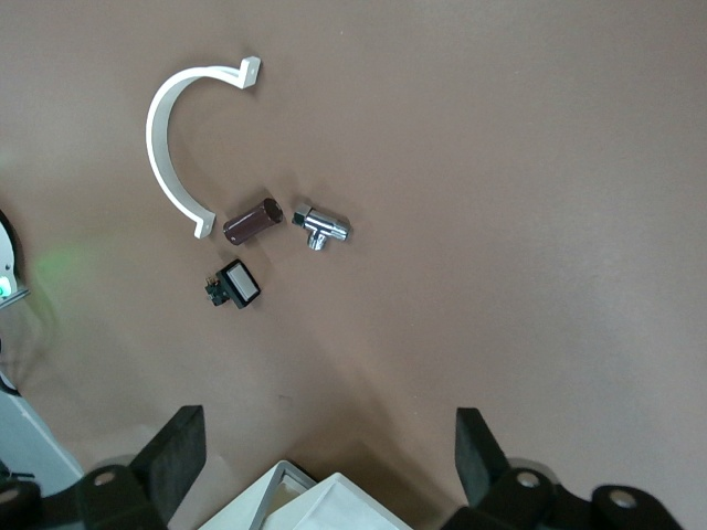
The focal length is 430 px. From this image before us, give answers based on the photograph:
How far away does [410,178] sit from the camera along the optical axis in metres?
0.413

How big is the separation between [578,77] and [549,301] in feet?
0.678

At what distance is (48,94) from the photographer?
1.567 feet

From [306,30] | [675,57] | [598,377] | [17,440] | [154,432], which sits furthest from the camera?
[17,440]

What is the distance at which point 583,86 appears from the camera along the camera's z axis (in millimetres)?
346

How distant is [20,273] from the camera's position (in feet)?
1.998

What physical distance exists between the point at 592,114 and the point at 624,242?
120 mm

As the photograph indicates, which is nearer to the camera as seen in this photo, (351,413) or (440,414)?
(440,414)

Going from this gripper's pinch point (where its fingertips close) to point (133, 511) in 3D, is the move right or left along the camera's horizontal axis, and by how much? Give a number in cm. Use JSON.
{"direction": "left", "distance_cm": 3.5}

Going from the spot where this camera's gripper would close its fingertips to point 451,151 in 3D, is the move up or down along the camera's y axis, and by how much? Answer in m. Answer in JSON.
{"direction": "up", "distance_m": 0.171}

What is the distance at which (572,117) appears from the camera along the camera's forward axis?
0.357m

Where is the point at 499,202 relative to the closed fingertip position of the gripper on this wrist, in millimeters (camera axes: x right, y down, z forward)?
(144, -125, 237)

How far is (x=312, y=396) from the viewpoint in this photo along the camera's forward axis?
564 mm

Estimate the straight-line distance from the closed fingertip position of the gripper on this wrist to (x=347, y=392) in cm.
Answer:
39.2

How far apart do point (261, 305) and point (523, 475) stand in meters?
0.445

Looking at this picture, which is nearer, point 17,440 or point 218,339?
point 218,339

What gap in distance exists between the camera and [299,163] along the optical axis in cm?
43.6

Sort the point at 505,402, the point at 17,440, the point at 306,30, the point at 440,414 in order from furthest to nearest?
the point at 17,440 > the point at 440,414 > the point at 505,402 > the point at 306,30

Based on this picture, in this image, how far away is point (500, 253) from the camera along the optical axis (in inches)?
16.57

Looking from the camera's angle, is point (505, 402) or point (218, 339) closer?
point (505, 402)

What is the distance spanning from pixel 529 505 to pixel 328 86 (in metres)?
0.381

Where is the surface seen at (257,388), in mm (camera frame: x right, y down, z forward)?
(-135, 161, 582)

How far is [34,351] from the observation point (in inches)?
26.60

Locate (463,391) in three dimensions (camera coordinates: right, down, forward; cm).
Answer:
(12.4, 14.2, 49.9)

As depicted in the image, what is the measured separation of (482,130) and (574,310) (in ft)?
0.661

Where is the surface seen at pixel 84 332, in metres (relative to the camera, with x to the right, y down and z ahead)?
(-0.402, 0.093, 0.626)

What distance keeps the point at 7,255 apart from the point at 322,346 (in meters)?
0.454
